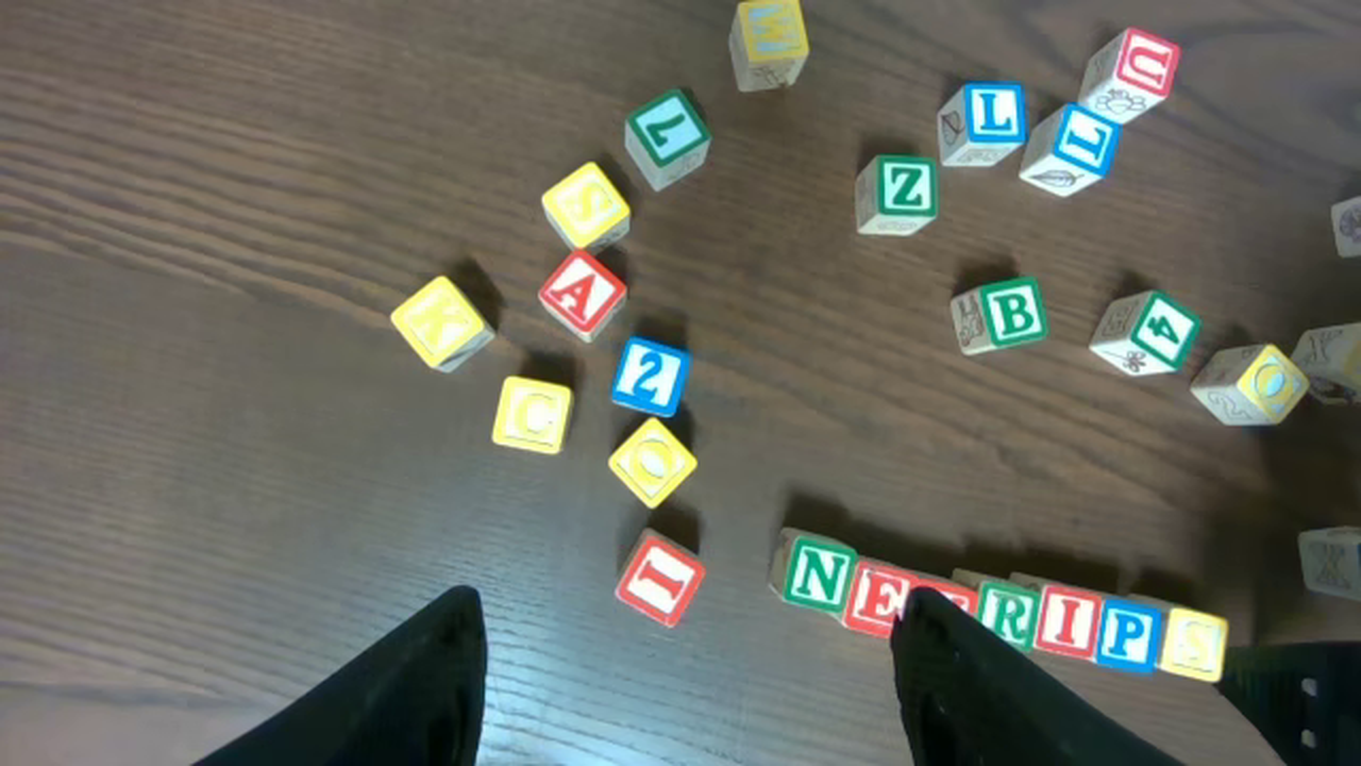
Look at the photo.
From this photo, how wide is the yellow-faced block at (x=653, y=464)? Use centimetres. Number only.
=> 3.0
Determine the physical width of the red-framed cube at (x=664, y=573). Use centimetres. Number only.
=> 3.2
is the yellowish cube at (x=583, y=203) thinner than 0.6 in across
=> no
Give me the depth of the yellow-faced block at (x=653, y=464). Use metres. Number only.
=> 0.307
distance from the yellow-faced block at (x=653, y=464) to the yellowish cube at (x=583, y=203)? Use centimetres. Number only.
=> 12.2
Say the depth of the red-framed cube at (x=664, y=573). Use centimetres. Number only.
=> 30.4
